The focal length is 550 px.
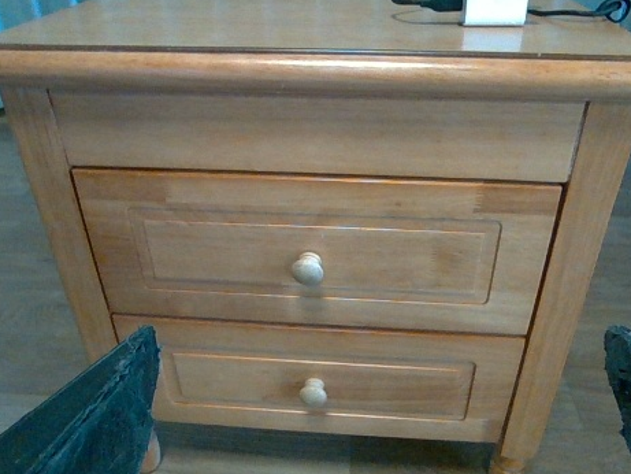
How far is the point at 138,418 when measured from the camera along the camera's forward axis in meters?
0.093

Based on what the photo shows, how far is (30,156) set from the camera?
16.32 inches

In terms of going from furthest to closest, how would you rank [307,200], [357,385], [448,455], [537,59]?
[448,455] → [357,385] → [307,200] → [537,59]

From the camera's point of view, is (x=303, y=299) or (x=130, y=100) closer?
(x=130, y=100)

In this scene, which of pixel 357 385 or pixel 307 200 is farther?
pixel 357 385

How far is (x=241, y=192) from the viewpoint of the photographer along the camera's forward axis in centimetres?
41.2

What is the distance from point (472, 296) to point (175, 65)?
0.288m

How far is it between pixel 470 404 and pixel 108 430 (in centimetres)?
48.9

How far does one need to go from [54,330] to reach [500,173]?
75.0 centimetres

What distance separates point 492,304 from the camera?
1.467 feet

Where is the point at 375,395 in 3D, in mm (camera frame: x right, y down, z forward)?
(58, 150, 523)

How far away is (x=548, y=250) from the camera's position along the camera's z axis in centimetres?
41.3

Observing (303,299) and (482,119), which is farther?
(303,299)

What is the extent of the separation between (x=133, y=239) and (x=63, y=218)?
5.8 centimetres

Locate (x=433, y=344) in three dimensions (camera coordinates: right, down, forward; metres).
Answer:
(0.103, 0.094, 0.479)

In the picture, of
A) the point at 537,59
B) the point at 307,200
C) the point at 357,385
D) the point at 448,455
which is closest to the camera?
the point at 537,59

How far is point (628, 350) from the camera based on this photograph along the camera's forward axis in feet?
0.299

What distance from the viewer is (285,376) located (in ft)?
1.709

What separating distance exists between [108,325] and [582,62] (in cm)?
44.0

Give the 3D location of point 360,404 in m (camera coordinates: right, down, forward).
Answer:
(0.044, 0.162, 0.534)

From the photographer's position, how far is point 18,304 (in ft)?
3.025

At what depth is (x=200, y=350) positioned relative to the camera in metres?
0.514

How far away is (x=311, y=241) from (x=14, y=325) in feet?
2.200
